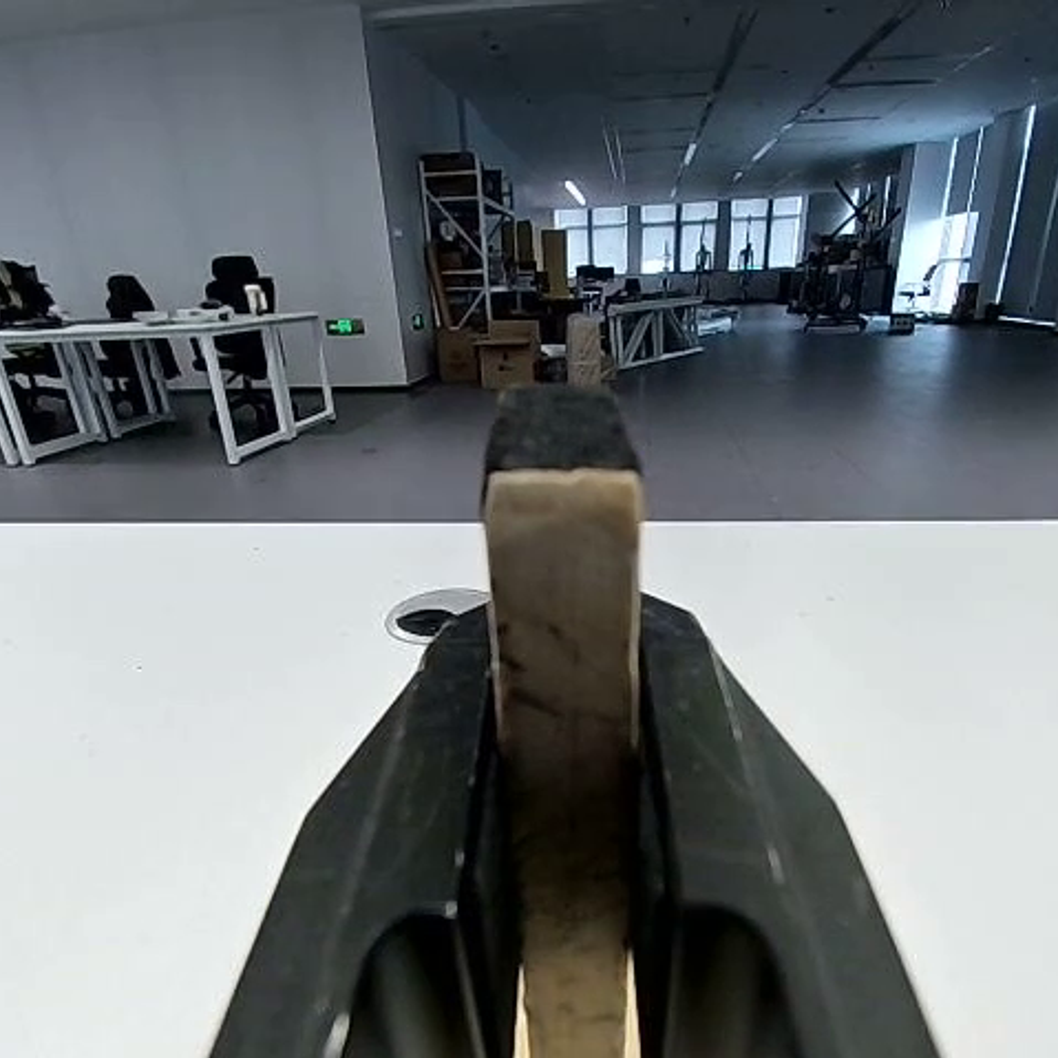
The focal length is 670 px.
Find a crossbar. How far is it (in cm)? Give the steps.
Location: (564, 577)
Endpoints: (495, 722), (639, 722)
Size in pixels = 639 - 495 = 144 px
True size ~ 1.3 cm
Distance = focal length * true size / size in pixels = 670 * 1.3 / 144 = 6.0 cm
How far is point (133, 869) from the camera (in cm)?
18.0
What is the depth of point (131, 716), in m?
0.237
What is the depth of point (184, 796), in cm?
20.2
